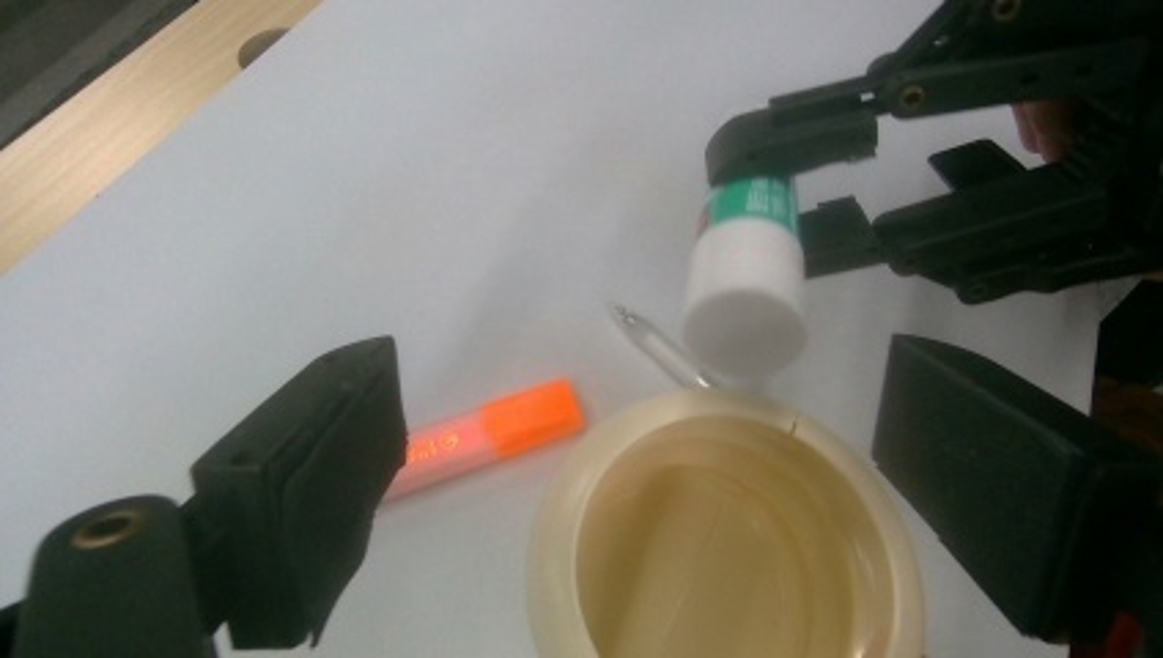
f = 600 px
How long is the glue stick, measured along its longest visible side (millimeters)?
About 55 millimeters

Camera-to-glue stick range (millimeters)?
About 151 millimeters

I want to know how far the orange highlighter seen at (489, 437) is from the pot seen at (728, 535). Measure in millimeters.
About 105 millimeters

How far is the pot from me, looking through this camera (millimeters)?
About 241 millimeters

What's the grasp width for the glue stick (millimeters)?
About 29 millimeters

What depth does the camera see the orange highlighter at (millimeters)?
About 248 millimeters

